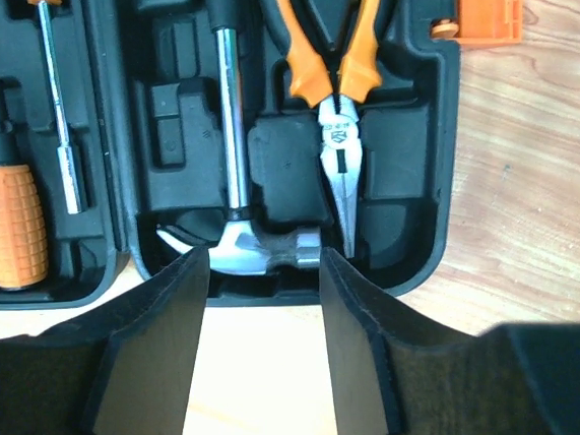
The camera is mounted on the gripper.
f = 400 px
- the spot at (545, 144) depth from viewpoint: 18.8 cm
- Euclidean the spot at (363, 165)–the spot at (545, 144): 9.0 cm
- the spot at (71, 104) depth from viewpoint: 18.3 cm
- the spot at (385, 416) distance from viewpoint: 6.4 cm
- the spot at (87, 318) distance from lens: 8.1 cm
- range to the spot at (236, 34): 16.7 cm
